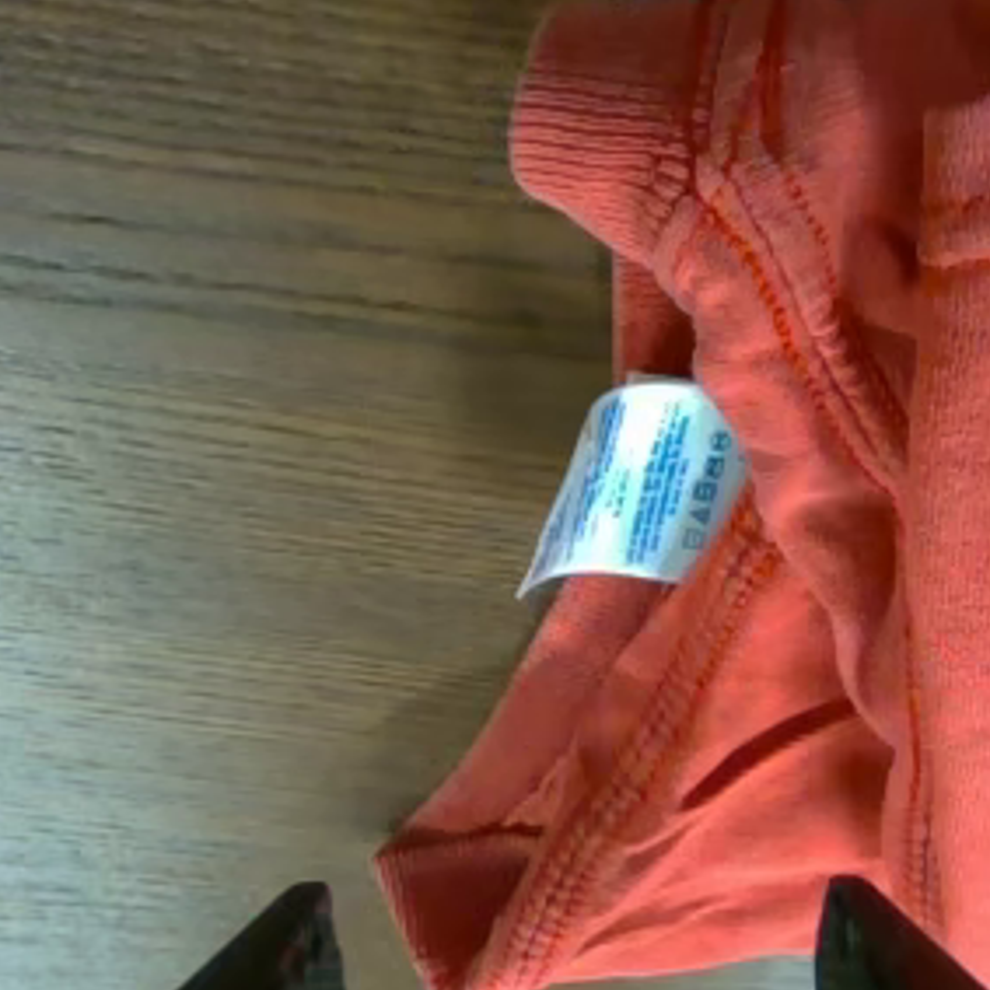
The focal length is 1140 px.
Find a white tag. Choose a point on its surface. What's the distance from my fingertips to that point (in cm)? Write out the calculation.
Where the fingertips would meet: pixel (576, 939), depth ≈ 9.5 cm
White tag: pixel (659, 467), depth ≈ 15.4 cm
Forward = object depth - fingertip depth = 15.4 - 9.5 = 5.9 cm
Right of the fingertips ≈ 1.1 cm
Down from the fingertips ≈ -4.3 cm
Total distance = √(forward² + right² + down²) = √(5.9² + 1.1² + (-4.3)²) = 7.4 cm
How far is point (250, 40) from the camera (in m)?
0.133
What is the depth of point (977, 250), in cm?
10.6
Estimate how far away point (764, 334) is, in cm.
11.9
